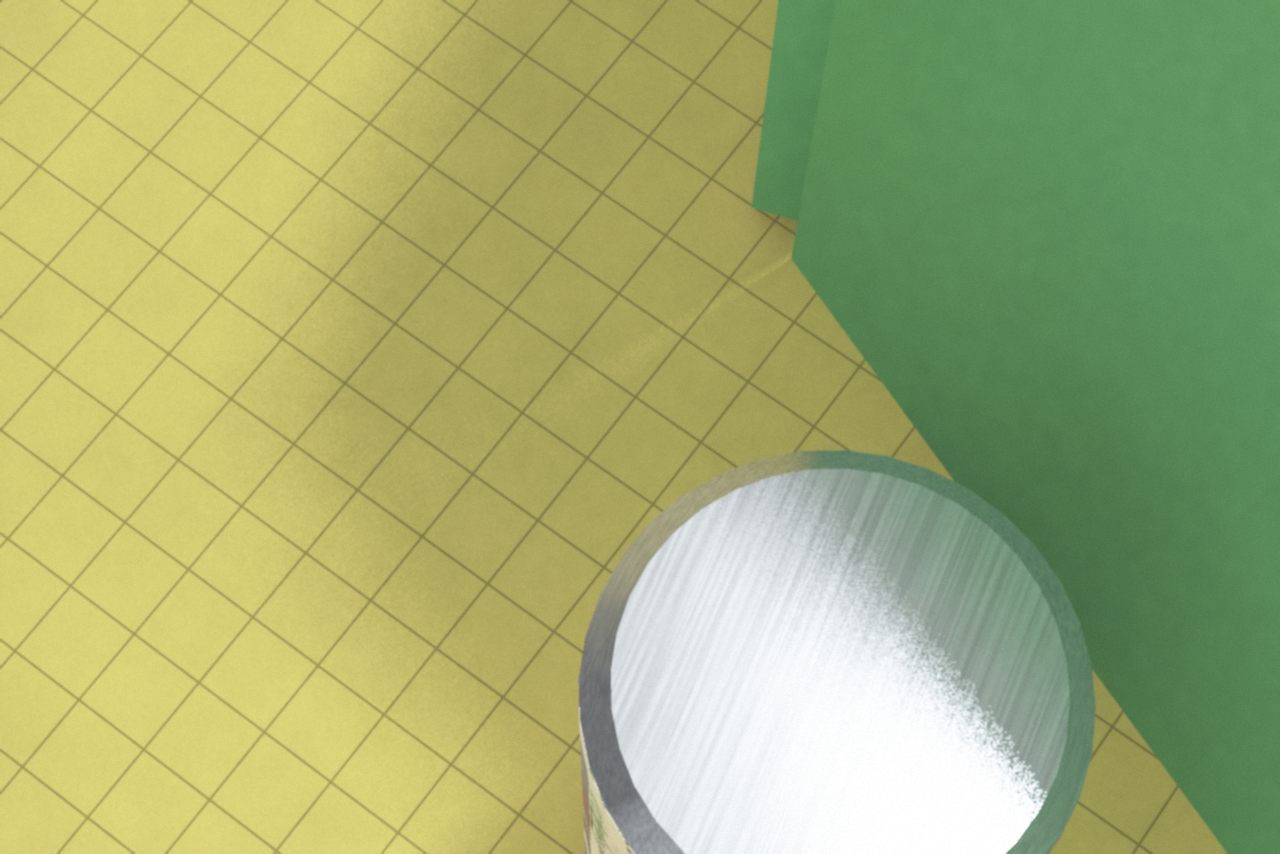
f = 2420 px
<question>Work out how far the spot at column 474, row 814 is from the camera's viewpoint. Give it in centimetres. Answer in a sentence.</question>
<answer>The estimated depth of the spot at column 474, row 814 from the camera is 42.1 cm.</answer>
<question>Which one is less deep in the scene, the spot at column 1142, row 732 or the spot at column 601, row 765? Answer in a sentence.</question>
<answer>In the comparison between the spot at column 1142, row 732 and the spot at column 601, row 765, the closer to the camera is the spot at column 601, row 765.</answer>
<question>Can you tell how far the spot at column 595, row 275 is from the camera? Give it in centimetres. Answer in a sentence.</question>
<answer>Measured from the camera, the spot at column 595, row 275 is 45.8 cm away.</answer>
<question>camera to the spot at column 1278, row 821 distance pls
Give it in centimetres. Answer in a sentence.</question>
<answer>The camera depth at the spot at column 1278, row 821 is 39.0 cm.</answer>
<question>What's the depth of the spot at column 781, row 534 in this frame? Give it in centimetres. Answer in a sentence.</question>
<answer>The camera depth at the spot at column 781, row 534 is 31.2 cm.</answer>
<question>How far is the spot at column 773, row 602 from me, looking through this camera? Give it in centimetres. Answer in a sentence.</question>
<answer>In this image, the depth of the spot at column 773, row 602 is roughly 30.9 cm.</answer>
